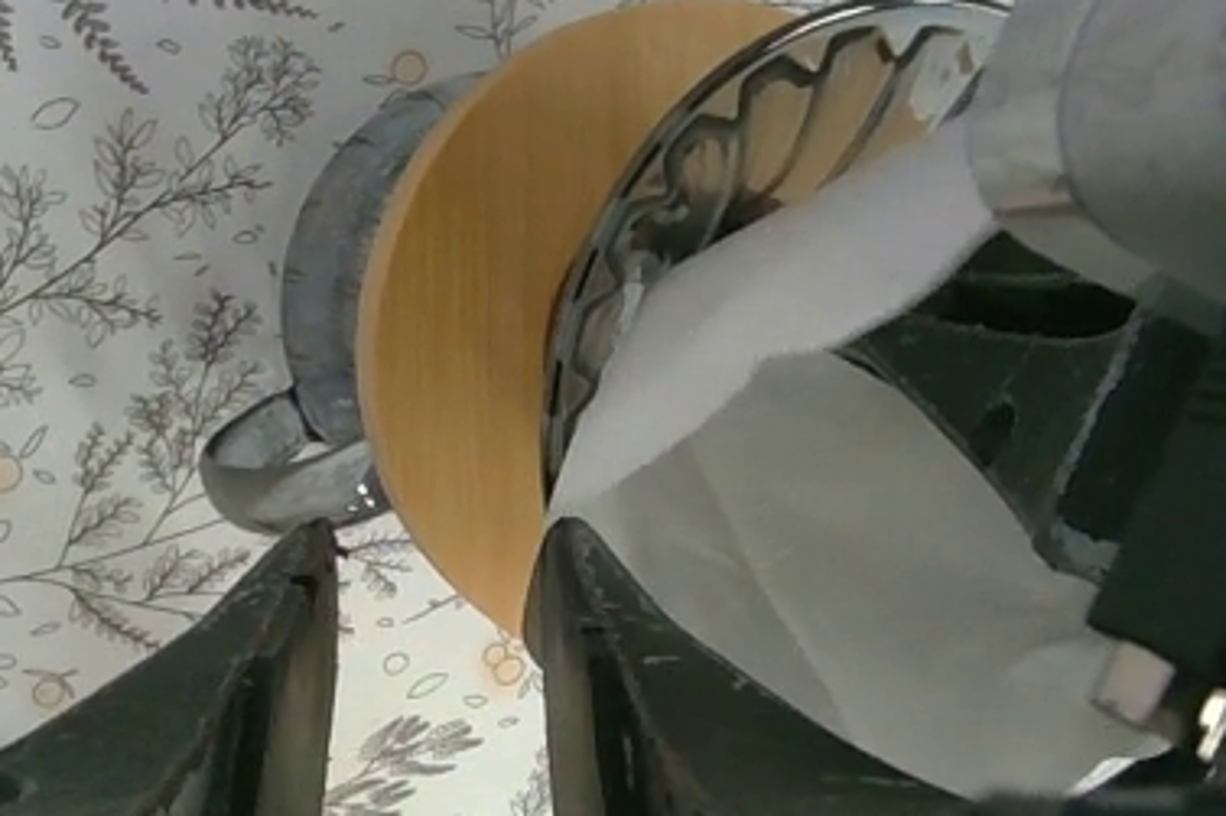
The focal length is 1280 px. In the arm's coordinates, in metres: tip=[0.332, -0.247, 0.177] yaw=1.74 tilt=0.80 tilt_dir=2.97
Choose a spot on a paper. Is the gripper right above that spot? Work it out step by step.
Paper: pixel (769, 486)
Where the gripper would land: (214, 393)
Gap right in the image ~ 0.066 m
Gap up in the image ~ -0.002 m
Image right, in the arm's axes = (cos(yaw), sin(yaw)) = (cos(1.74), sin(1.74)) = (-0.168, 0.986)
Image up, in the arm's axes = (-sin(yaw), cos(yaw)) = (-0.986, -0.168)
Move = gap right * image right + gap up * image up = 0.066 * (-0.168, 0.986) + (-0.002) * (-0.986, -0.168) = (-0.009, 0.065) m
Goal = tip + move = (0.332, -0.247) + (-0.009, 0.065) = (0.323, -0.182) m
Length of the move = sqrt((-0.009)**2 + 0.065**2) = 0.066 m
Lined up (within 0.02 m)? 0.066 >= 0.02, so no
